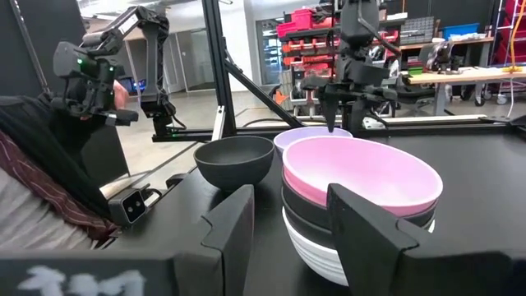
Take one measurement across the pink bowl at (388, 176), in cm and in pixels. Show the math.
Actual size: about 13.8 cm
Edge pixels: (283, 164), (442, 185)
Size in the image = sqrt((442 - 283)^2 + (185 - 164)^2) = 160 px
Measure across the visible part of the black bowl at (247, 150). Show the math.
Actual size: about 12.9 cm
Edge pixels: (200, 171), (273, 153)
Size in the image = sqrt((273 - 200)^2 + (171 - 153)^2) = 75 px
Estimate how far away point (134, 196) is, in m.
0.43
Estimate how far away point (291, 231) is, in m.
0.26
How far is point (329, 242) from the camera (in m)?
0.22
